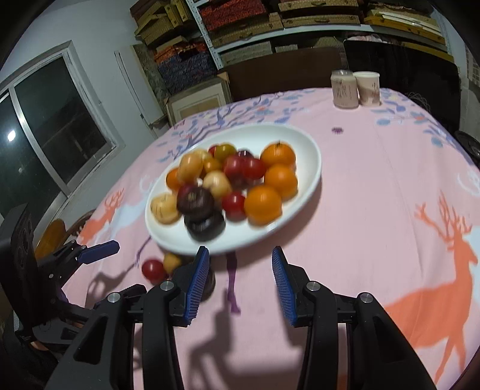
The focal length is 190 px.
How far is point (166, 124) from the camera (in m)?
1.53
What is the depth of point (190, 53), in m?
1.19
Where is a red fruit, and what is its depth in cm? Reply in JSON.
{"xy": [152, 268], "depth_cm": 17.7}
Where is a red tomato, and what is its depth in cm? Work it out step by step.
Position in the image: (232, 203)
Edge pixels: (233, 191), (233, 220)
Size in the image = 220 - 191 = 29 px
Actual size ≈ 3.2 cm
Depth = focal length × actual size / size in the image = 190 × 3.2 / 29 = 21.0 cm
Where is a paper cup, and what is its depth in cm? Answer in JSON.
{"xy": [367, 80], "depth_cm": 27.6}
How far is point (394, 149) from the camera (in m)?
0.20
